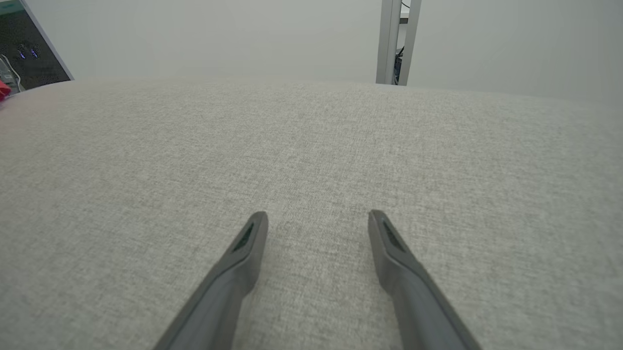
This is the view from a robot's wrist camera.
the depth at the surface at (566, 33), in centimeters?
40.4 centimeters.

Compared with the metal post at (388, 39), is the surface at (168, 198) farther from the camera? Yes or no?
No.

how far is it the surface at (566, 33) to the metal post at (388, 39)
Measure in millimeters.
294 millimeters.

